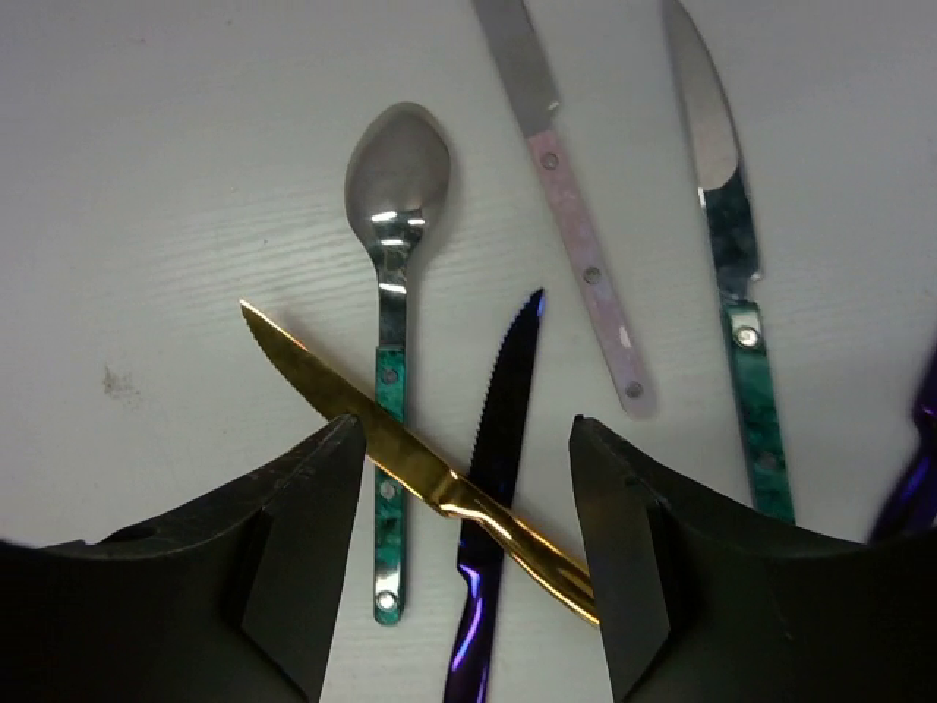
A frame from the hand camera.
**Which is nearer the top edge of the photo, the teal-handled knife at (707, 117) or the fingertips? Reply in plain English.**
The teal-handled knife at (707, 117) is nearer the top of the photo than the fingertips.

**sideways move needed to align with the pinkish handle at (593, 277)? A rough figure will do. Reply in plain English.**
5 centimeters to the right, roughly.

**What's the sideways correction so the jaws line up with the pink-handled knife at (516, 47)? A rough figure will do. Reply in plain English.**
Best guess: 2 centimeters to the right.

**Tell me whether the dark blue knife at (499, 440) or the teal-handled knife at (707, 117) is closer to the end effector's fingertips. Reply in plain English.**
Go with the dark blue knife.

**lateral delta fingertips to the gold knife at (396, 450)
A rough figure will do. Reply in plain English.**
From here, 3 centimeters to the left.

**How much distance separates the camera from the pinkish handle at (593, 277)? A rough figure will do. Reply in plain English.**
22 centimeters from the camera.

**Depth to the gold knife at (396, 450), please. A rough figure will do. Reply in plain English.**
The camera is 23 centimeters from the gold knife at (396, 450).

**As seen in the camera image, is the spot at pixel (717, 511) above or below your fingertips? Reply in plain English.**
The spot at pixel (717, 511) appears below the fingertips in the camera image.

